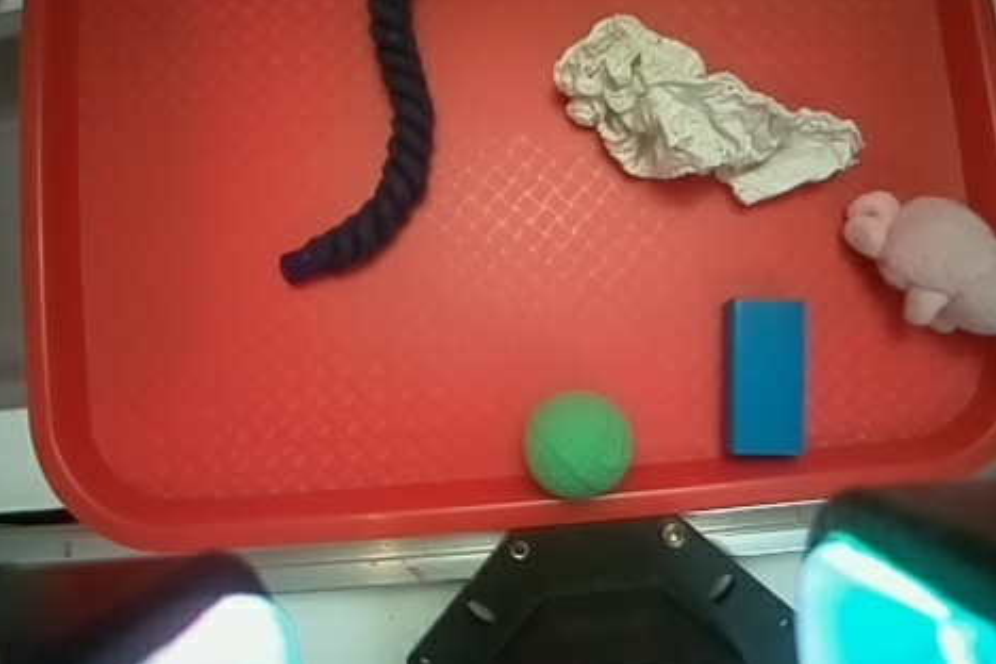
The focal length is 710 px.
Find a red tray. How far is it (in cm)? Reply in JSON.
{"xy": [186, 401], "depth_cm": 27.6}
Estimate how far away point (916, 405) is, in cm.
28.4
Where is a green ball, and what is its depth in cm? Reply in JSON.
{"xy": [579, 441], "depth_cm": 24.8}
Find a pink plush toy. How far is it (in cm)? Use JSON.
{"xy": [952, 267], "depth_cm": 25.2}
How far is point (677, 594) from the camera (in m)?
0.25
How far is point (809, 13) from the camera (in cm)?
29.5
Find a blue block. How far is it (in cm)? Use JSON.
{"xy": [765, 379], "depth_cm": 26.9}
